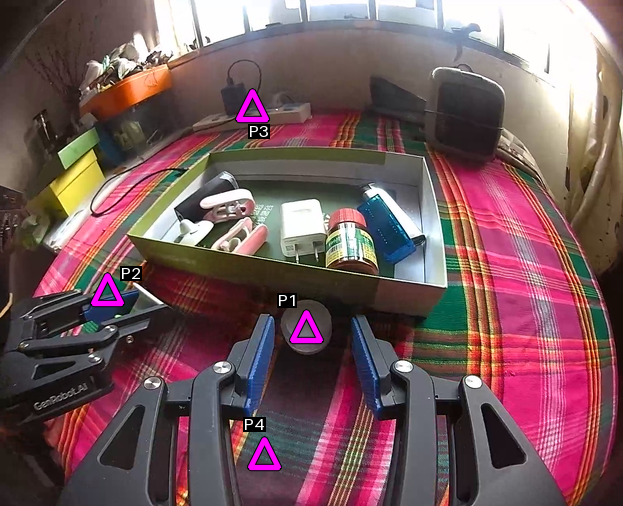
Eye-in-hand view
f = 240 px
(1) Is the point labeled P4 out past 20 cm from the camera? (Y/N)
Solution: N.
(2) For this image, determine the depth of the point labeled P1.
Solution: Approx. 12.1 cm.
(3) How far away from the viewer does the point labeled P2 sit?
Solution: Approx. 17.3 cm.
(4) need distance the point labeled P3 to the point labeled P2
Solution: Approx. 50.2 cm.
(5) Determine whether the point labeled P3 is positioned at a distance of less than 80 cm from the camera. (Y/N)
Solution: Y.
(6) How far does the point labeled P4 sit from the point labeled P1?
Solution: Approx. 7.5 cm.
